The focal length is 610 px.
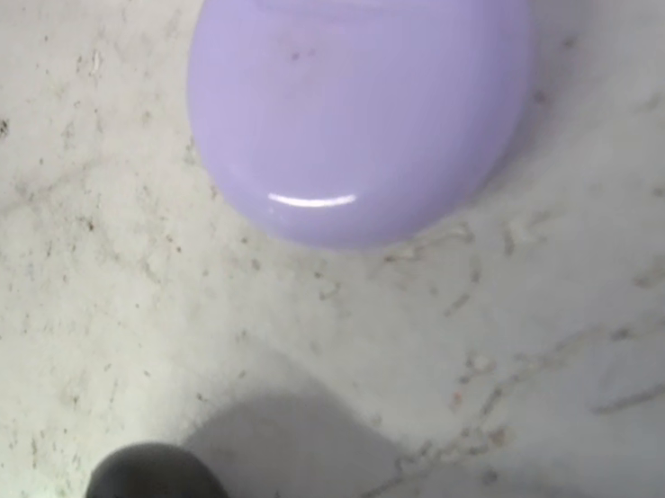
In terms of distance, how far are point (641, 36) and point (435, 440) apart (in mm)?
56

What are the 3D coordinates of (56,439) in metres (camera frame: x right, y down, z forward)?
(-0.067, 0.045, 0.140)

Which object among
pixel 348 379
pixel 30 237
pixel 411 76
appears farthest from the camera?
pixel 30 237

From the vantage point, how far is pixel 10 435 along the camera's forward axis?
5.91 inches

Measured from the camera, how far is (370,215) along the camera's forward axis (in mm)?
84

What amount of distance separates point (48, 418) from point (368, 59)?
0.381 ft

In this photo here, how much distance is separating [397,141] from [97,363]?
89 mm

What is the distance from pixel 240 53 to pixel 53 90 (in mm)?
75

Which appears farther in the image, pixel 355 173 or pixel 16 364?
pixel 16 364

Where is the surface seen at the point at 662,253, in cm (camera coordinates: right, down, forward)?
(3.6, 0.0, 8.6)

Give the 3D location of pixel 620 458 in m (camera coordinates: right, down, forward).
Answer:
(0.032, 0.023, 0.089)

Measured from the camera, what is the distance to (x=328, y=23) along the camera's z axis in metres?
0.082

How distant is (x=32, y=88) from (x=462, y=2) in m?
0.115

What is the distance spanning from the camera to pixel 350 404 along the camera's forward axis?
0.105 m

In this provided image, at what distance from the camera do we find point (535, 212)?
92 mm

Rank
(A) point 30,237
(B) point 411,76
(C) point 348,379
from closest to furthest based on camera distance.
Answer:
1. (B) point 411,76
2. (C) point 348,379
3. (A) point 30,237

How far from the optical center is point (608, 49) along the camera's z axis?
8.7 cm

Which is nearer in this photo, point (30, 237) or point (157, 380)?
point (157, 380)

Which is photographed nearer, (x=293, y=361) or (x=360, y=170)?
(x=360, y=170)

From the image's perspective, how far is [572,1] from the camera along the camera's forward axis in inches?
3.49

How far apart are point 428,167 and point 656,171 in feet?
0.085

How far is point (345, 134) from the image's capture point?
82 millimetres

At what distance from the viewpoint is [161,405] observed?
12.4 cm
